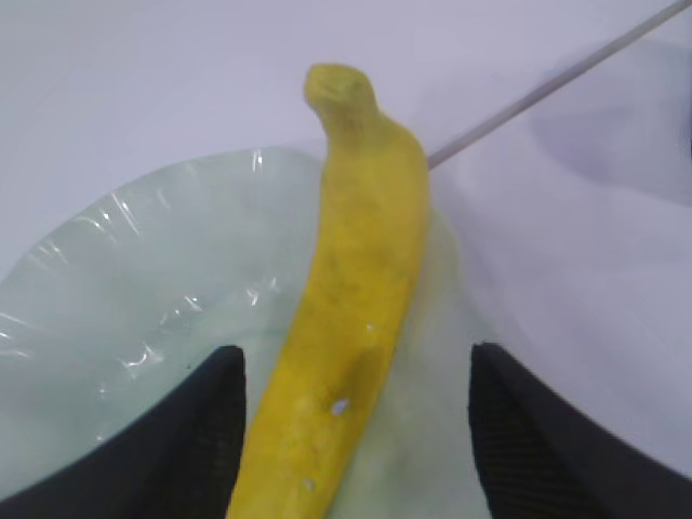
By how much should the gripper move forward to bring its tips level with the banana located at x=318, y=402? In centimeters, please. 4.6
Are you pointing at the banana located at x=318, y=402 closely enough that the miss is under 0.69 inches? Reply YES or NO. NO
